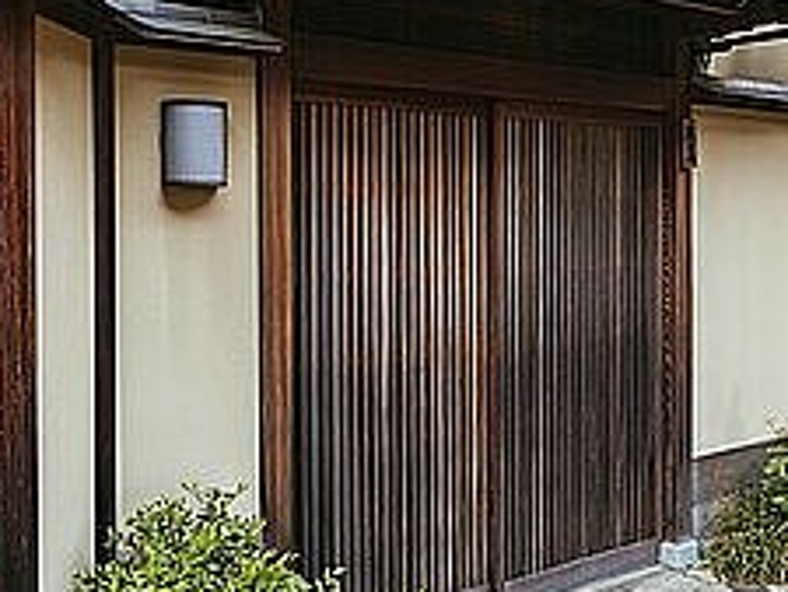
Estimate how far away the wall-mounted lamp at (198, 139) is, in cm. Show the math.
Endpoints: (194, 98), (194, 191)
Physical size ≈ 36.5 cm
Size in pixels = 191 − 98 = 93 px
Focal length ≈ 1200 px
Distance from the camera = focal length × physical size ÷ size in pixels = 1200 × 36.5 ÷ 93 = 471.0 cm
